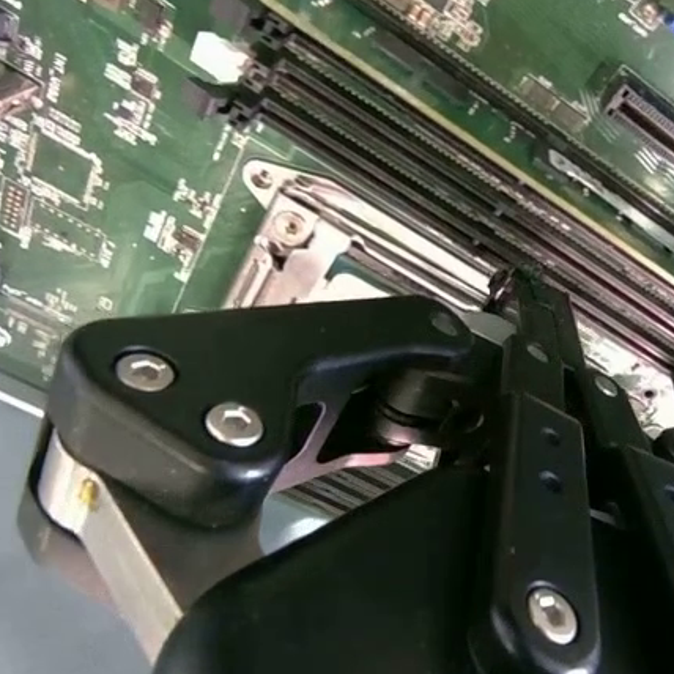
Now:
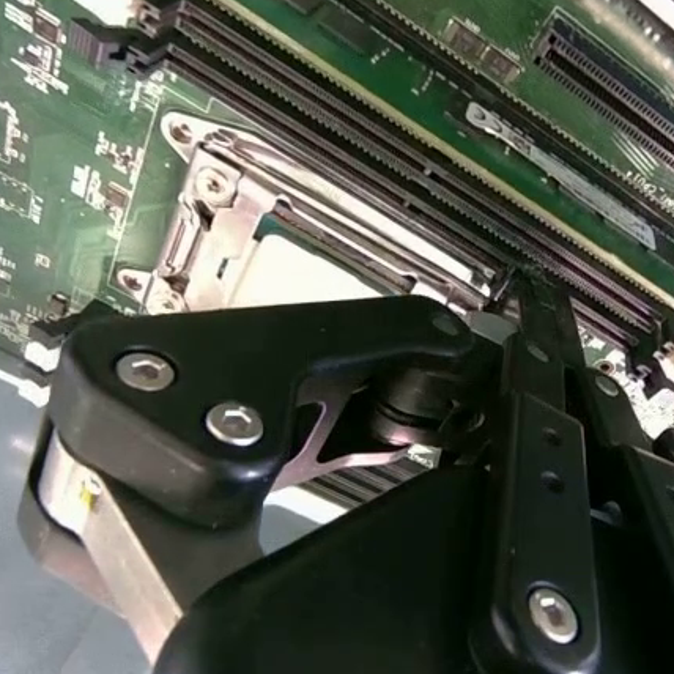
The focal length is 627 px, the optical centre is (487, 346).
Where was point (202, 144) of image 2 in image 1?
[282, 189]
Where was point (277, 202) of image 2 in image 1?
[351, 243]
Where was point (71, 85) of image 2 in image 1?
[159, 137]
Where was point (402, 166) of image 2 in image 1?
[473, 207]
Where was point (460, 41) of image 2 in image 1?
[534, 95]
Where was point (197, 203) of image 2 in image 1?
[271, 245]
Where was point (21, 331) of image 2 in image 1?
hidden
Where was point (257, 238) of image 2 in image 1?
[328, 277]
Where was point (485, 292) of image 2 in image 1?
hidden
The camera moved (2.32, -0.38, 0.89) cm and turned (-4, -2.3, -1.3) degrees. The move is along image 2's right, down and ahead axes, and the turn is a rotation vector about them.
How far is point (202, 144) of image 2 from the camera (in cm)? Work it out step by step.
In image 1: (282, 189)
Lens distortion: small
With the camera's turn undone = (282, 189) rotated by (4, 2.3, 1.3) degrees = (310, 139)
Parallax in x = 310 - 202 = 108 px
Pixels from centre = 310 - 487 = -177 px
Depth = (focal length * move right - pixels from centre * move ahead) / parallax = (627 * 2.32 - (-177) * 0.89) / 108 = (1454.64 - (-157.53)) / 108 = 1612.17 / 108 = 14.9 cm
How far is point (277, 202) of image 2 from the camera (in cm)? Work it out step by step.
In image 1: (351, 243)
Lens distortion: small
With the camera's turn undone = (351, 243) rotated by (4, 2.3, 1.3) degrees = (378, 196)
Parallax in x = 378 - 277 = 101 px
Pixels from centre = 378 - 487 = -109 px
Depth = (focal length * move right - pixels from centre * move ahead) / parallax = (627 * 2.32 - (-109) * 0.89) / 101 = (1454.64 - (-97.01)) / 101 = 1551.65 / 101 = 15.4 cm
